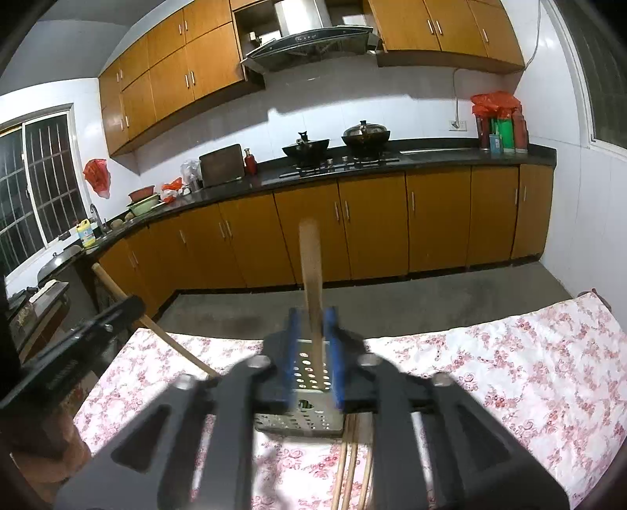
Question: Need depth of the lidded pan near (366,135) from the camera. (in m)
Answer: 1.30

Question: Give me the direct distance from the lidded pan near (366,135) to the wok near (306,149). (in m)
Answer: 0.38

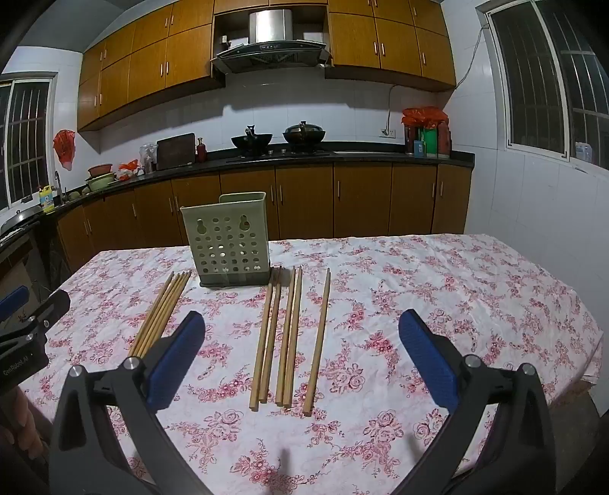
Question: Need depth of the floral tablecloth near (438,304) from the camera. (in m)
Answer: 0.31

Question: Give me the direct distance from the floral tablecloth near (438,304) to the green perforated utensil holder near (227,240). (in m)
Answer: 0.35

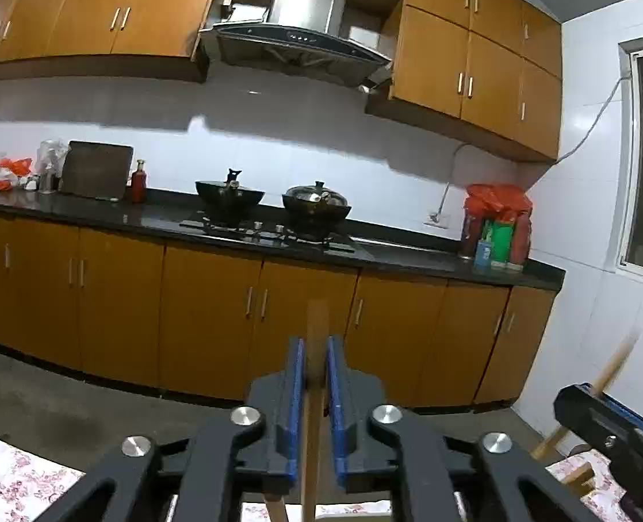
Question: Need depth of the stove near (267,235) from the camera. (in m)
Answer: 1.46

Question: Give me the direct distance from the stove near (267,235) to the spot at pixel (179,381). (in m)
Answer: 0.75

